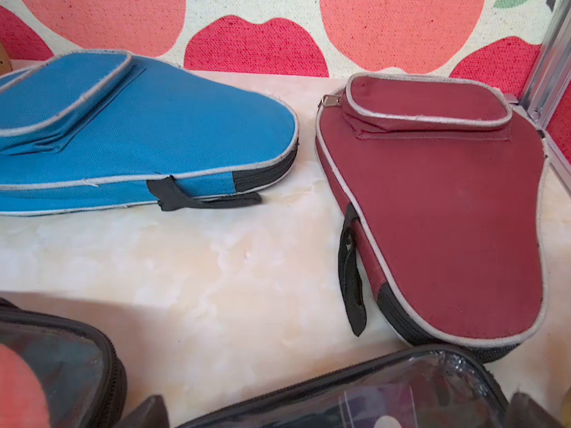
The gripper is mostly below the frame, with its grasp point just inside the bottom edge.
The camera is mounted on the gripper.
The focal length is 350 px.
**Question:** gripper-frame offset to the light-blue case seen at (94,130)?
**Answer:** Left 178 millimetres, up 28 millimetres and forward 192 millimetres.

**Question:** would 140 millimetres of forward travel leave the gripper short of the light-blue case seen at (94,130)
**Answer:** Yes.

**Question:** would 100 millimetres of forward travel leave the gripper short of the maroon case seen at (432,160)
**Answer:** Yes.

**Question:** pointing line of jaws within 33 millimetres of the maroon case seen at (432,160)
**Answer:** No.

